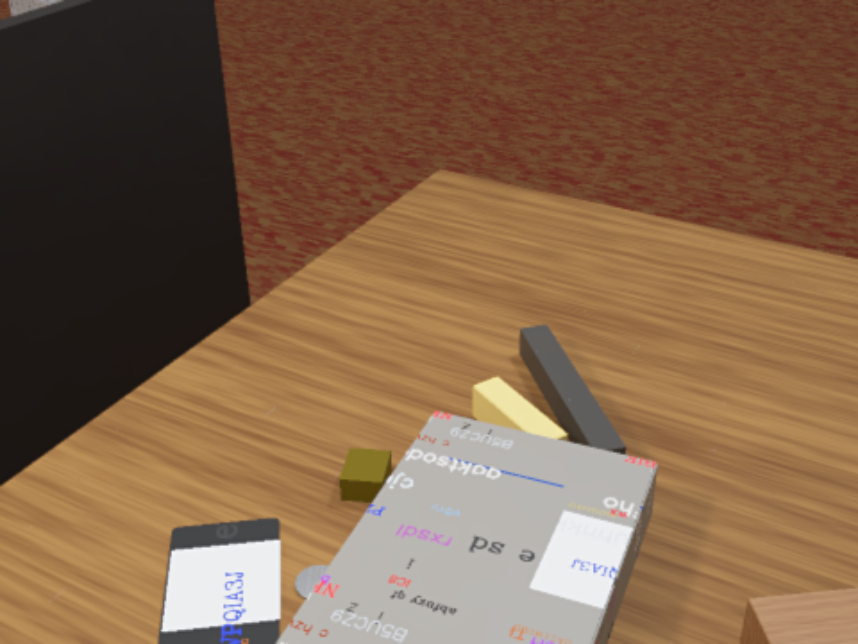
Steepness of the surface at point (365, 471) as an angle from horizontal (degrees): 1
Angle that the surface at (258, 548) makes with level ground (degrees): 0
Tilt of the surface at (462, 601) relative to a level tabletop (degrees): 0
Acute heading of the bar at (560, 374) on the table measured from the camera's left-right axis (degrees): 76
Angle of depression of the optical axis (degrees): 32
